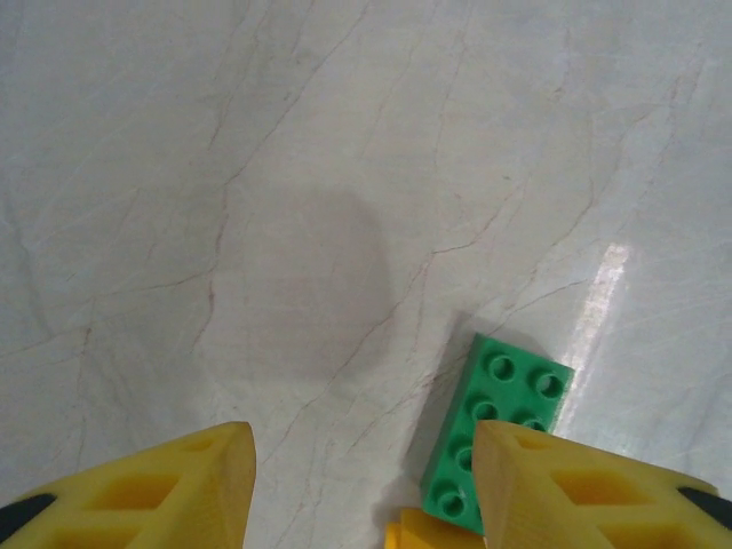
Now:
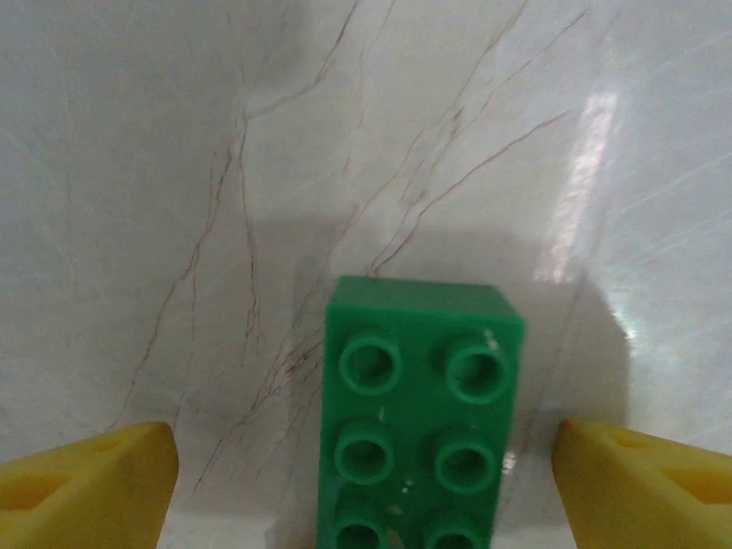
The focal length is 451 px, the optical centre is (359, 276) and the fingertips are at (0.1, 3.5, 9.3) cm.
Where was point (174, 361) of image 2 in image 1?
[361, 369]
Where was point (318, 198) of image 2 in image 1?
[460, 297]
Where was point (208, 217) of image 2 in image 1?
[402, 295]
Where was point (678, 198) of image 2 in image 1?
[638, 330]
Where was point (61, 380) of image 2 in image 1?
[293, 368]
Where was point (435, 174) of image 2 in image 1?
[520, 296]
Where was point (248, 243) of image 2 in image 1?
[419, 312]
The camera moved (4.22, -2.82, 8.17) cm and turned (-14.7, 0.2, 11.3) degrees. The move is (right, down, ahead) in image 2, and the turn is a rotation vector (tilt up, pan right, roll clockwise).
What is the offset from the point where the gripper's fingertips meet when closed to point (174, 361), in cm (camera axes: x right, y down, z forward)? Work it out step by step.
In image 1: (361, 369)
Lens distortion: small
Without the rotation = (361, 369) rotated by (14.7, -0.2, -11.3) degrees = (366, 251)
Shift in x = 366 - 174 = 192 px
Pixels from centre = 366 - 359 = 7 px
Depth = (focal length × move right - pixels from centre × move ahead) / shift = (451 × 4.22 - 7 × 8.17) / 192 = (1903.22 - 57.19) / 192 = 1846.03 / 192 = 9.6 cm
Right of the camera = (x - centre x) × depth / focal length = (174 - 359) × 9.6 / 451 = -3.9 cm
Down from the camera = (y - centre y) × depth / focal length = (361 - 276) × 9.6 / 451 = 1.8 cm
From the fingertips = (right, down, depth) - fingertips = (-3.9, 1.8, 9.6) - (0.1, 3.5, 9.3) = (-4.0, -1.7, 0.3) cm
Between the fingers? maybe
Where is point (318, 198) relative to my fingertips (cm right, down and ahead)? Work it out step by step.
In image 1: (460, 297)
Lens distortion: small
Without the rotation = (460, 297) rotated by (14.7, -0.2, -11.3) degrees = (452, 160)
Shift in x = 452 - 318 = 134 px
Pixels from centre = 452 - 359 = 93 px
Depth = (focal length × move right - pixels from centre × move ahead) / shift = (451 × 4.22 - 93 × 8.17) / 134 = (1903.22 - 759.81) / 134 = 1143.41 / 134 = 8.5 cm
Right of the camera = (x - centre x) × depth / focal length = (318 - 359) × 8.5 / 451 = -0.8 cm
Down from the camera = (y - centre y) × depth / focal length = (198 - 276) × 8.5 / 451 = -1.5 cm
From the fingertips = (right, down, depth) - fingertips = (-0.8, -1.5, 8.5) - (0.1, 3.5, 9.3) = (-0.9, -5.0, -0.8) cm
Between the fingers? no
